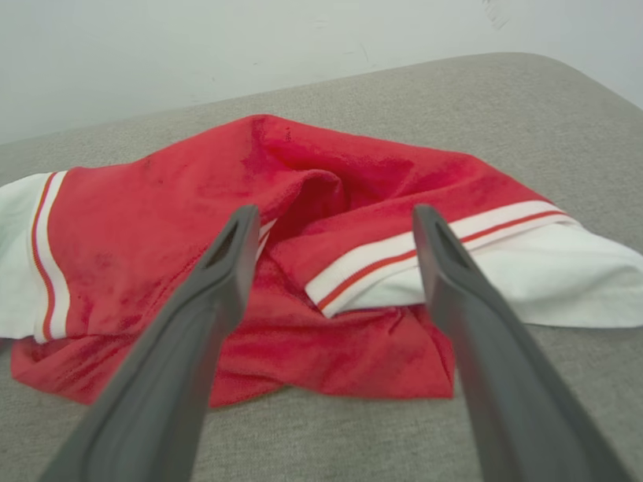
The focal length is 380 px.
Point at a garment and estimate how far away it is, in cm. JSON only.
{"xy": [94, 235], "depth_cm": 19.3}
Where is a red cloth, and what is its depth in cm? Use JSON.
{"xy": [338, 184], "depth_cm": 20.6}
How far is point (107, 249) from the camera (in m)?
0.187
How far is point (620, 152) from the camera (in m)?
0.278
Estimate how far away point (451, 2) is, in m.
0.559
